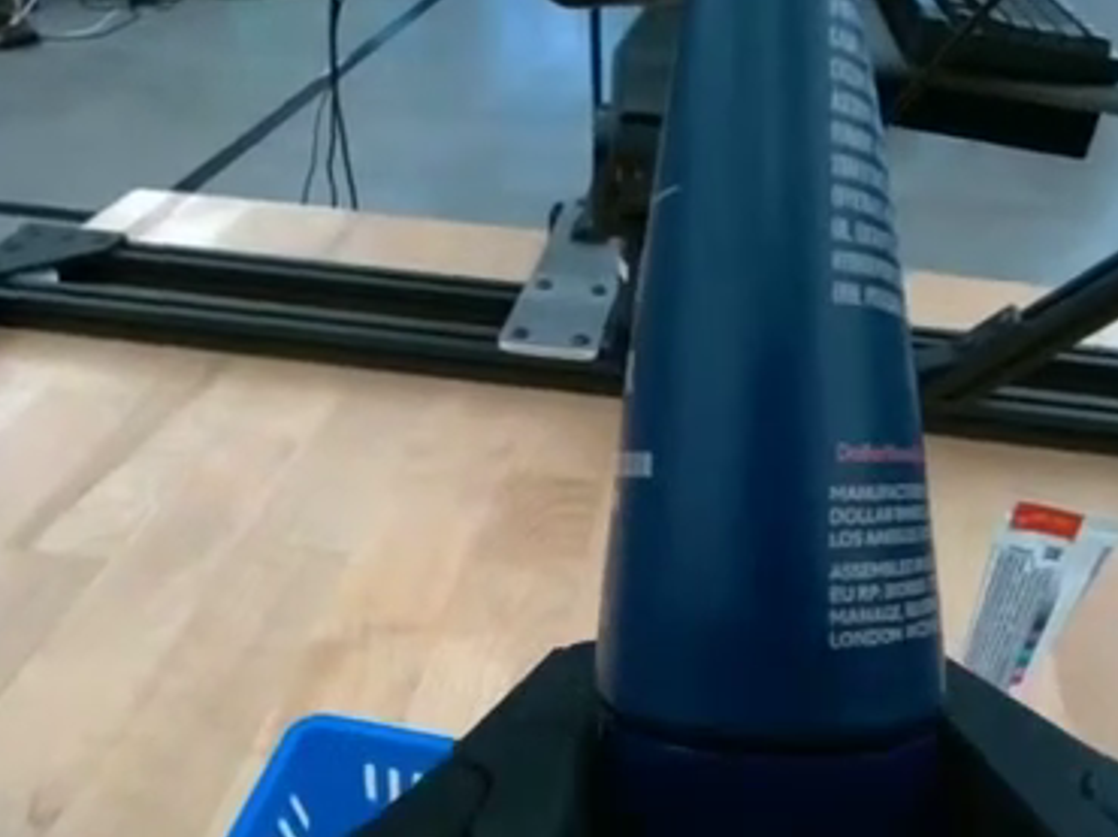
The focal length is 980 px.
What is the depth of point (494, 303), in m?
0.529
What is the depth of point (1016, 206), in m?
2.668
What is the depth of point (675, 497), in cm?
8.0
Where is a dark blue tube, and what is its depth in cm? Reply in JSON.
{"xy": [772, 642], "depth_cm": 7.5}
